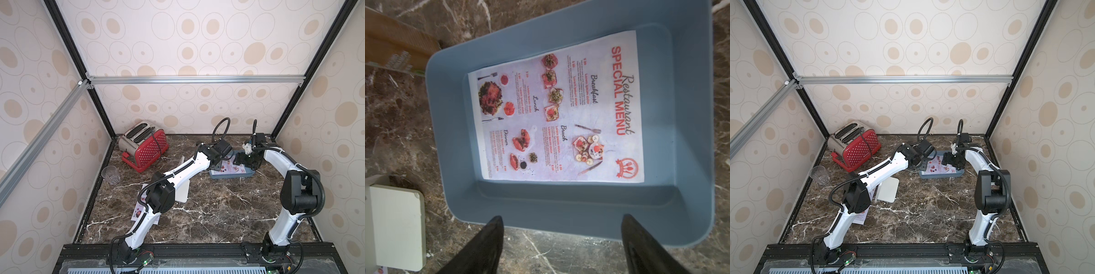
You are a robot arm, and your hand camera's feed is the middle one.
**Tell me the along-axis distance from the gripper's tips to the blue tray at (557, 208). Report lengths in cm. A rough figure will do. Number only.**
6

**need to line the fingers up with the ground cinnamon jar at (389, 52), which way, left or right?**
left

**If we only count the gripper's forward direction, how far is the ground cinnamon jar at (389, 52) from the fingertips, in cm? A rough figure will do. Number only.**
12

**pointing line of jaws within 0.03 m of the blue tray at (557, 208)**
no

